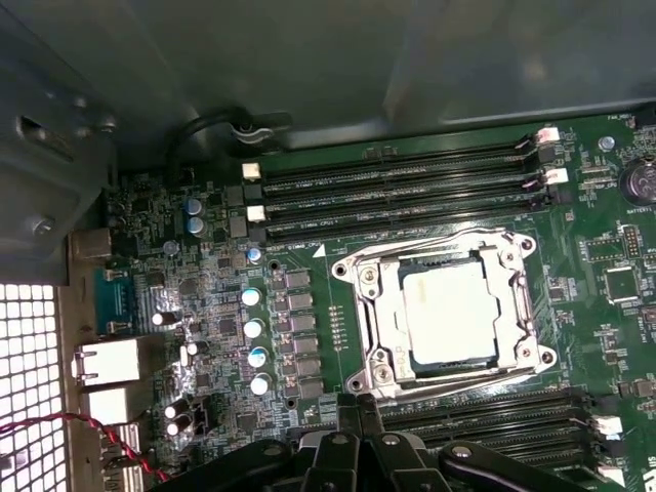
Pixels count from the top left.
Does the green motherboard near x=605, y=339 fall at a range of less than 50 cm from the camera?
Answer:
Yes
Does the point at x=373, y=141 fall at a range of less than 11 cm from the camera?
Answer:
No
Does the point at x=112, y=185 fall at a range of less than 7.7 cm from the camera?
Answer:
No
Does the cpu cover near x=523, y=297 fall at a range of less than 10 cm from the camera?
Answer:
No
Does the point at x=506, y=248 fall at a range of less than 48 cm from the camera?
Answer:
Yes
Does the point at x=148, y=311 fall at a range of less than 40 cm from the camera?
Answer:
Yes
